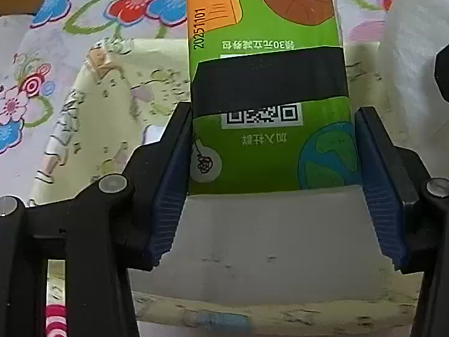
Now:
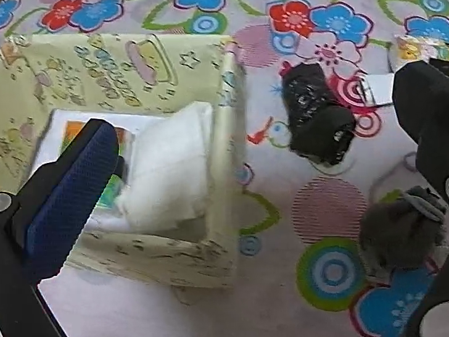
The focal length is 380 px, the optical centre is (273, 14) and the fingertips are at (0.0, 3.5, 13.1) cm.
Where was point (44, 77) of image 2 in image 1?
[144, 91]
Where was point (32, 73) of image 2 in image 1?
[128, 87]
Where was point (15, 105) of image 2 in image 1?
[109, 130]
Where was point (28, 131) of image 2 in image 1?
[122, 159]
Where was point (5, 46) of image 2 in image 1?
[94, 54]
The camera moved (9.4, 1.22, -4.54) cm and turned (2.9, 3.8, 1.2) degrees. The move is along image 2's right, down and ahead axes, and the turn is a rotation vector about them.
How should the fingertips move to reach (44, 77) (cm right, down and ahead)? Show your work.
In image 1: (144, 91)
Lens distortion: too large to triangulate
Depth by eye ≈ 28.4 cm
Right of the camera ≈ -19.9 cm
Down from the camera ≈ 5.5 cm
From the fingertips = (right, down, depth) − fingertips = (-19.9, 5.5, 28.4) − (0.0, 3.5, 13.1) = (-19.9, 2.0, 15.3) cm
Between the fingers? no
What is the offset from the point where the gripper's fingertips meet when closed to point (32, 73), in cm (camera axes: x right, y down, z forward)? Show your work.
In image 1: (128, 87)
Lens distortion: too large to triangulate
Depth by eye ≈ 27.9 cm
Right of the camera ≈ -20.8 cm
Down from the camera ≈ 5.1 cm
From the fingertips = (right, down, depth) − fingertips = (-20.8, 5.1, 27.9) − (0.0, 3.5, 13.1) = (-20.8, 1.6, 14.8) cm
Between the fingers? no
